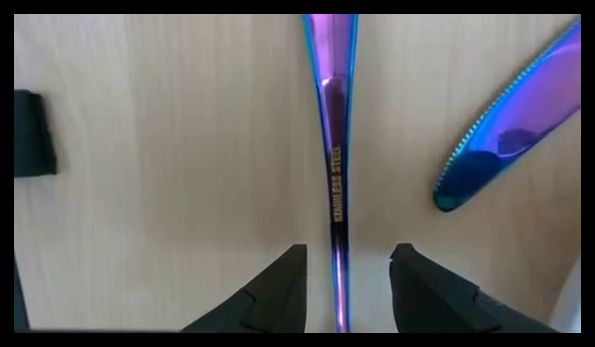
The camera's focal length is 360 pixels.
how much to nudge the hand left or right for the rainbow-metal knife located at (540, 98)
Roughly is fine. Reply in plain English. Just about 55 millimeters to the right.
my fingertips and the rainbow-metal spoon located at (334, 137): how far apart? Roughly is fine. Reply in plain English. Around 35 millimeters, I'd say.
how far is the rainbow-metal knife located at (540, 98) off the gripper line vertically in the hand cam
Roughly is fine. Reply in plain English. Offset is 45 millimeters up.
